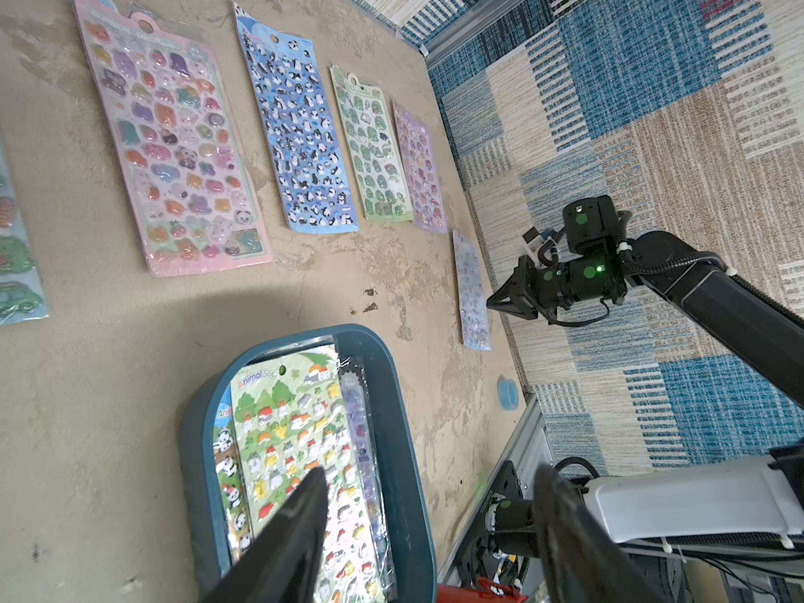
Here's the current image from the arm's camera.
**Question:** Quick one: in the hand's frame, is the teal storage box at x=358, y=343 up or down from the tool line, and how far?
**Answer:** 9.9 centimetres down.

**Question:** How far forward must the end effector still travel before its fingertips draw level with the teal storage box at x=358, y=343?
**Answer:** 19.2 centimetres.

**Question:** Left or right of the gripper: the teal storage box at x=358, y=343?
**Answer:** Left.

